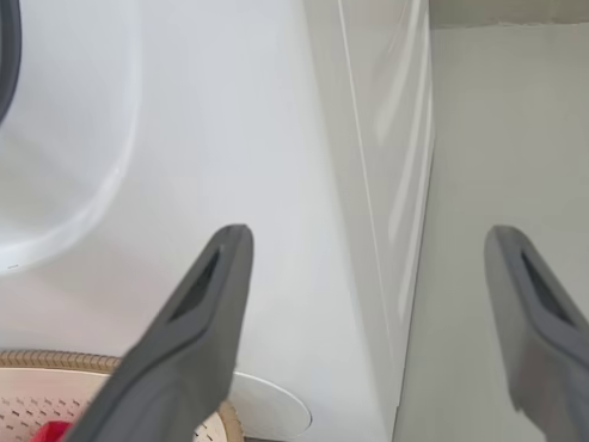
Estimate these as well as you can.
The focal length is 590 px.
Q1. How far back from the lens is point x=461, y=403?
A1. The camera is 528 millimeters from point x=461, y=403.

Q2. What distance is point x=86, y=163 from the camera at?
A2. Depth: 336 millimeters.

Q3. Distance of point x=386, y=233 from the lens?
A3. Looks like 417 millimeters.

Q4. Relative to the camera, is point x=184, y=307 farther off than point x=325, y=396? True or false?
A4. False

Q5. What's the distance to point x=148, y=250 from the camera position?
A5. That's 353 millimeters.

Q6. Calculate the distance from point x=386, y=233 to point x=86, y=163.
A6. I'd say 203 millimeters.

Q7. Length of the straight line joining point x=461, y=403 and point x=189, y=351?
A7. Just about 499 millimeters.

